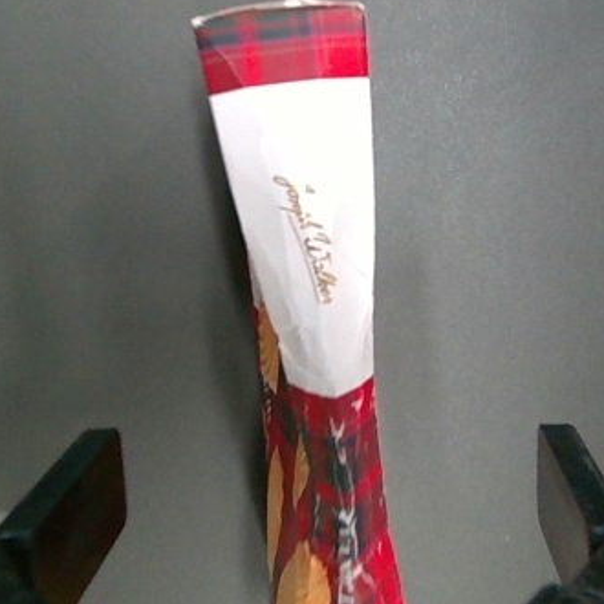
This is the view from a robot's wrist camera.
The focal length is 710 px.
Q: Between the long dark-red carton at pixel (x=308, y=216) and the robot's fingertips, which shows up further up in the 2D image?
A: the long dark-red carton at pixel (x=308, y=216)
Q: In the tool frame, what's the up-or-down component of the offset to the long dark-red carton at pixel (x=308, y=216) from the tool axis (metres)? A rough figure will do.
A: 0.05 m up
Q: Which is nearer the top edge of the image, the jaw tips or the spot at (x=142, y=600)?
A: the jaw tips
